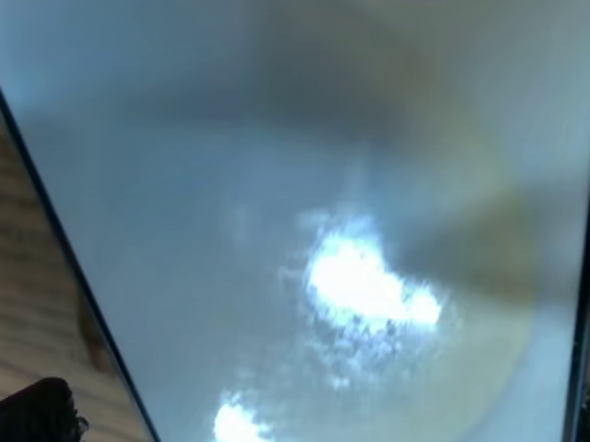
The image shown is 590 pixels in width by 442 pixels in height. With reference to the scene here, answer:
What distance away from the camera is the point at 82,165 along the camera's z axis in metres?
0.08

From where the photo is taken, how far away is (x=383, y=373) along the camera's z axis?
0.09 meters

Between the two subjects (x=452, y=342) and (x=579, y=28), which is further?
(x=452, y=342)

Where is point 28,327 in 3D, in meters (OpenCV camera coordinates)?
(-0.050, 0.020, 0.104)

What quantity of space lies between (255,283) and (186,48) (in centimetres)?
3.8

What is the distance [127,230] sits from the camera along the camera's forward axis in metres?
0.09

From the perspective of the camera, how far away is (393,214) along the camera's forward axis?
7.8 cm

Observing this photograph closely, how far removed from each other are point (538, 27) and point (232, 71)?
39 millimetres

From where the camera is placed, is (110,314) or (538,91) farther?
(110,314)

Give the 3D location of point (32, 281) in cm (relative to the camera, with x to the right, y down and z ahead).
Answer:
(-4.6, 1.1, 9.7)

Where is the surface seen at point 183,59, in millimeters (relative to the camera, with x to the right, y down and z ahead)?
(-15, -21, 72)

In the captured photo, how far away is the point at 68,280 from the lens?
9.6 cm

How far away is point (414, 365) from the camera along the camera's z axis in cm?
9.2

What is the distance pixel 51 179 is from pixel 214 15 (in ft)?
0.12

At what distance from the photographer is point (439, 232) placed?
0.08 metres

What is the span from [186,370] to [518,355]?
59mm

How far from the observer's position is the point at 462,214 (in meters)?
0.08

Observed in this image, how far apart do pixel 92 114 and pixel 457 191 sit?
5.3cm

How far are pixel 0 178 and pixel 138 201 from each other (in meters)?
0.02

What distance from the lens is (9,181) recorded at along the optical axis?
8.7 cm
